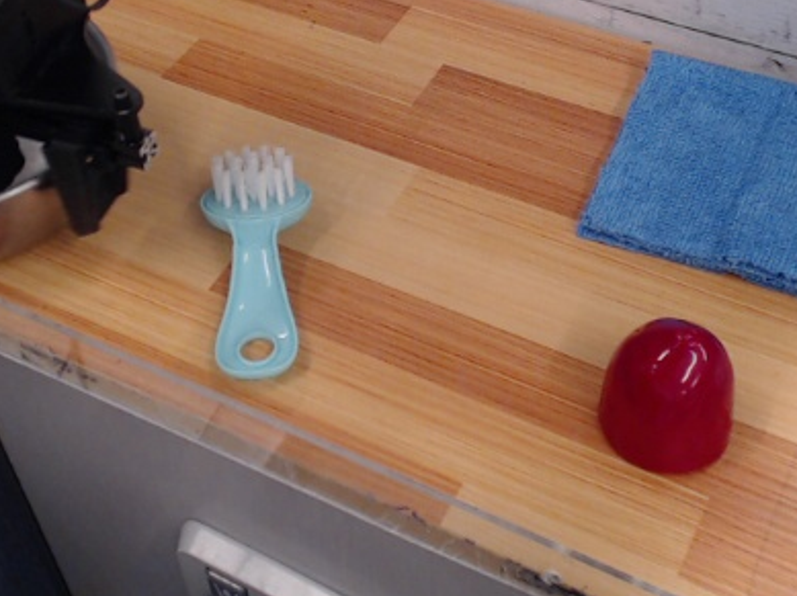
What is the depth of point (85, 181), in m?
0.415
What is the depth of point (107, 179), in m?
0.444
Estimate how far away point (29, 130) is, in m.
0.421
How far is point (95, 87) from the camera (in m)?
0.400
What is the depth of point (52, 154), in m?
0.409
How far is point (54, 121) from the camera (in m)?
0.416
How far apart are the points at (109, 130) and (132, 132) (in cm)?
1.1
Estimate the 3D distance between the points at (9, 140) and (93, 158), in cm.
6.6
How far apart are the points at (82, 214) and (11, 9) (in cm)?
8.2
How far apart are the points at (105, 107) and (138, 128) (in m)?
0.017
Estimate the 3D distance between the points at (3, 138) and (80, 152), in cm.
6.8
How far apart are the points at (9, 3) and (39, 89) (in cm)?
3.2
